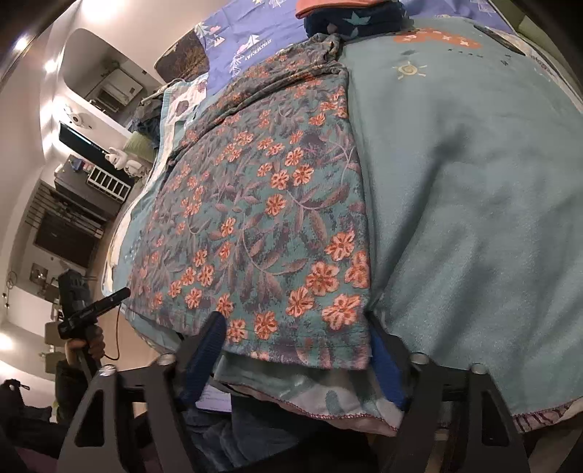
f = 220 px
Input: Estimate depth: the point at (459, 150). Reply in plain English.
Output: 94 mm from the camera.
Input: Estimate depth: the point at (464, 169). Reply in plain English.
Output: 90 mm from the camera.
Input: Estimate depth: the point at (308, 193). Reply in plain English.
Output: 142 mm from the camera.
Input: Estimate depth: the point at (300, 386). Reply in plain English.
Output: 122 mm from the camera.
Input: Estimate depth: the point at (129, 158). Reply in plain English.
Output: 2253 mm from the camera.
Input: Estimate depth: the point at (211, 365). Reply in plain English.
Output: 86 mm from the camera.
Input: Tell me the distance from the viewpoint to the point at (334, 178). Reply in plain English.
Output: Somewhere near 133 mm.
